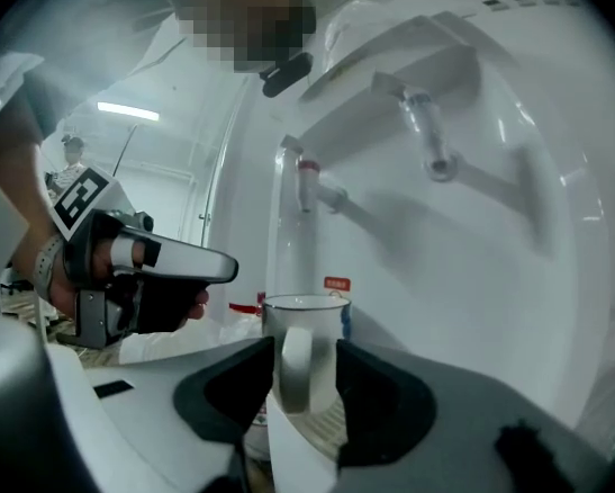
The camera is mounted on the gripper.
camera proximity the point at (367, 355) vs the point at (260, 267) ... the point at (367, 355)
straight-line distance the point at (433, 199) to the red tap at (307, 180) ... 0.105 metres
